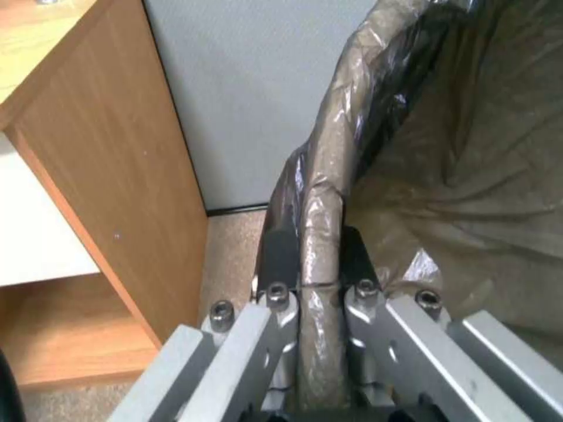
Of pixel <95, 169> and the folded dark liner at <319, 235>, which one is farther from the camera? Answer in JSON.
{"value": "pixel <95, 169>"}

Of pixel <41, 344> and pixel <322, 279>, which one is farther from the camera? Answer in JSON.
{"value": "pixel <41, 344>"}

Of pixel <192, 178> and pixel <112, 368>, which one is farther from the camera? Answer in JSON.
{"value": "pixel <192, 178>"}

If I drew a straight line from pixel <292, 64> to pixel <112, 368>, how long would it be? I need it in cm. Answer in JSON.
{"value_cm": 52.0}

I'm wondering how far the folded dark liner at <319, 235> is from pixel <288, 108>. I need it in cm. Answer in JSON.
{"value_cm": 49.8}

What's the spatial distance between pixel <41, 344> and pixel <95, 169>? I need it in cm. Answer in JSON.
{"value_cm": 38.9}

